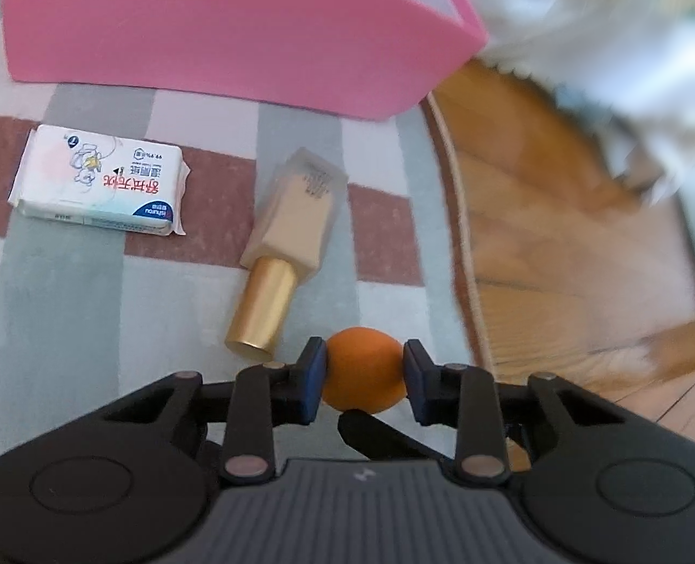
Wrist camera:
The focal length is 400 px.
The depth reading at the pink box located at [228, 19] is 16.2 cm.
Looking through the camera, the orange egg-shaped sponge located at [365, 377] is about 13.7 cm away.
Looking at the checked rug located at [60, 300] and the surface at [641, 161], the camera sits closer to the checked rug located at [60, 300].
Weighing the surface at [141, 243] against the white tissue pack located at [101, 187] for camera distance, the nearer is the white tissue pack located at [101, 187].
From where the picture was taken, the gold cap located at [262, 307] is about 17.1 cm away.
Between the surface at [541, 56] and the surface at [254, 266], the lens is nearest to the surface at [254, 266].
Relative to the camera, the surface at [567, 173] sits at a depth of 50.8 cm.
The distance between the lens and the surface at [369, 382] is 13.6 cm.
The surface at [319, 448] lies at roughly 18.9 cm from the camera.
